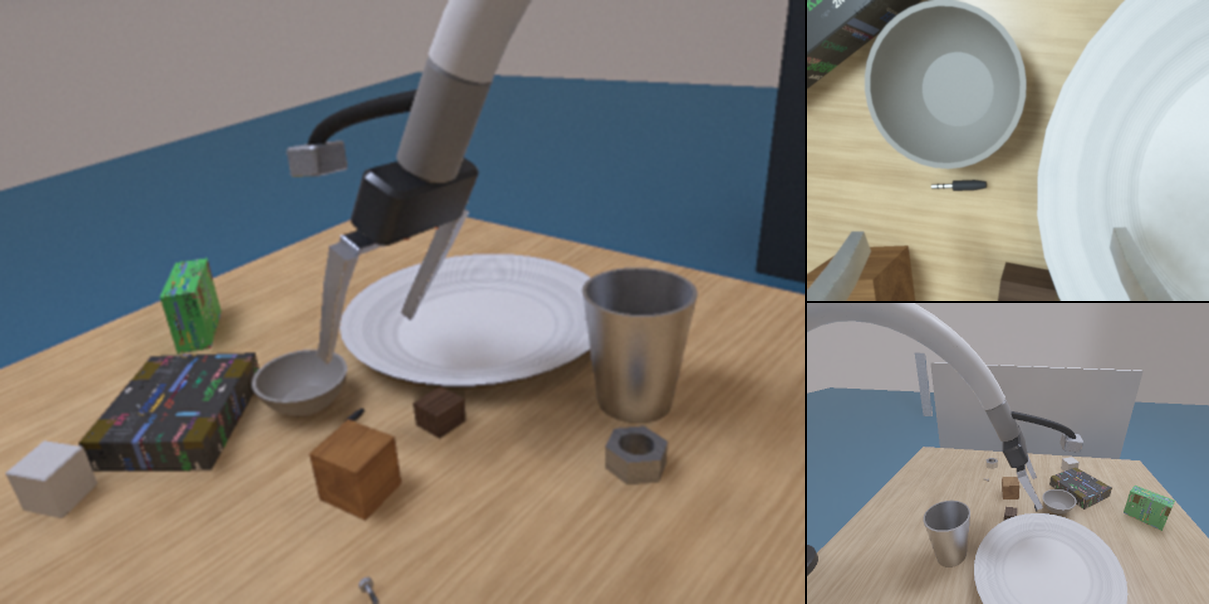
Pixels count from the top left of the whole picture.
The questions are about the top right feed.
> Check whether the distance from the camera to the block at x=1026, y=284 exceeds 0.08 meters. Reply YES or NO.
YES.
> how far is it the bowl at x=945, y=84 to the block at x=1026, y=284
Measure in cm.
Roughly 12.3 centimeters in a straight line.
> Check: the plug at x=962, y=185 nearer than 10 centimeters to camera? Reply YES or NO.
NO.
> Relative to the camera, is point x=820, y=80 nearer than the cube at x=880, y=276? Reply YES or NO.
NO.
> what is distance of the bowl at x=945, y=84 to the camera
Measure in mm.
Roughly 196 millimeters from the viewpoint.
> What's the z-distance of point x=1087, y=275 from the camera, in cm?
About 18.5 centimeters.
